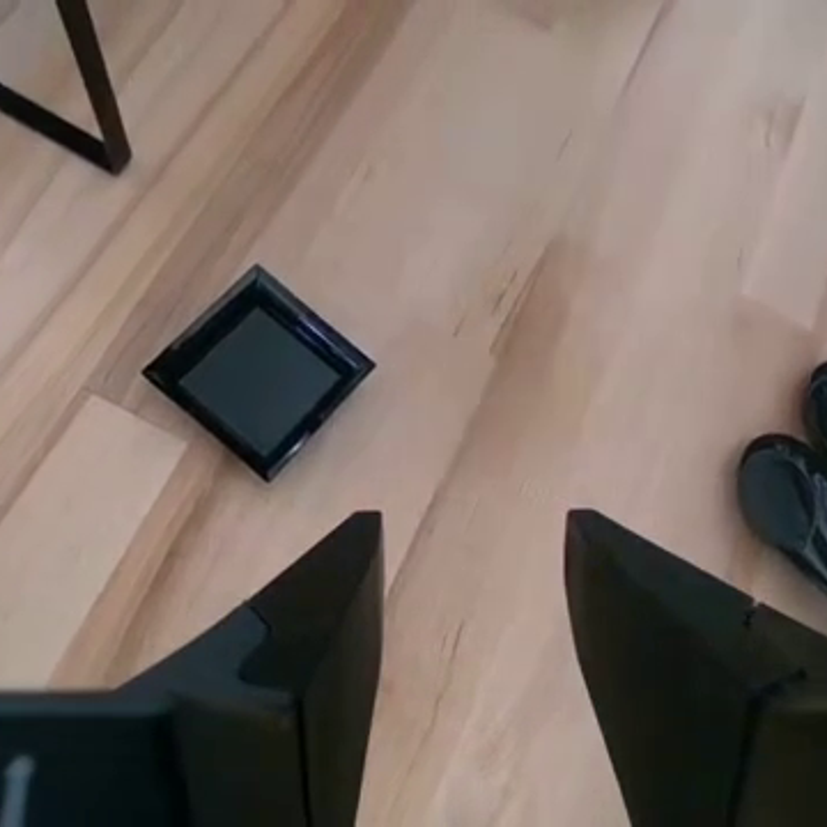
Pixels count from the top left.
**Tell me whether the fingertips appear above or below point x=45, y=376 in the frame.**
below

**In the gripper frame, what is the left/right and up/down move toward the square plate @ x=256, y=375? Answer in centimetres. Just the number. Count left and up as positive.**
+7.1, -2.7

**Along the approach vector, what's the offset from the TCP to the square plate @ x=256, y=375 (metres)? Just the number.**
0.181

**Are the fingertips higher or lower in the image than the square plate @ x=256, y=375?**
lower

